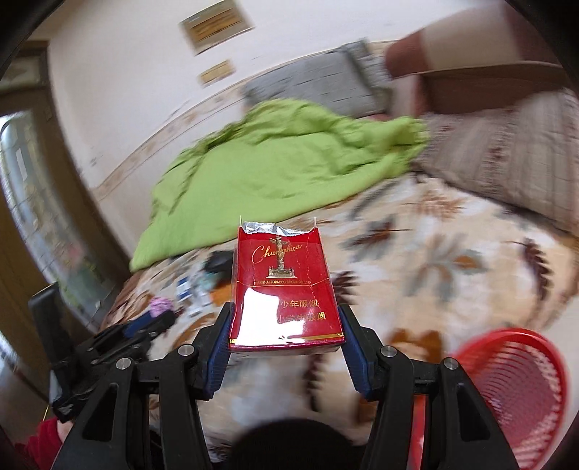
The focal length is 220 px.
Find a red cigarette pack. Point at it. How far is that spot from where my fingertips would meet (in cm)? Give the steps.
Where the fingertips would meet: pixel (287, 310), depth ~ 12.9 cm
Red cigarette pack: pixel (284, 289), depth ~ 11.5 cm
Forward = object depth - fingertip depth = 11.5 - 12.9 = -1.4 cm
Right of the fingertips ~ -0.2 cm
Down from the fingertips ~ -1.6 cm
Total distance = sqrt(forward**2 + right**2 + down**2) = sqrt((-1.4)**2 + (-0.2)**2 + (-1.6)**2) = 2.1 cm
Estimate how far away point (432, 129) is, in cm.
54.4
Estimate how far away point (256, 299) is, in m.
0.110
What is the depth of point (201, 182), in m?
0.783
